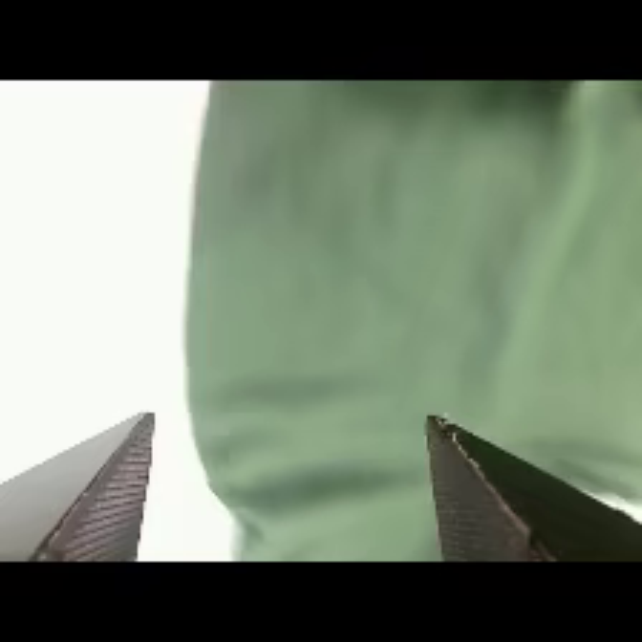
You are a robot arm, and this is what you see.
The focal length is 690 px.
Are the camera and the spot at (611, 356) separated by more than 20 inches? No
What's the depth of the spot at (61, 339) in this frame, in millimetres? 213 millimetres
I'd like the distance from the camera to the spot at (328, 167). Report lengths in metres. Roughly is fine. 0.22 metres
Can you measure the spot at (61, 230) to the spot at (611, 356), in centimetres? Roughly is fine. 27 centimetres
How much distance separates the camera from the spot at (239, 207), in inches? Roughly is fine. 8 inches
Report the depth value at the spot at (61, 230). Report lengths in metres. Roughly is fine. 0.19 metres
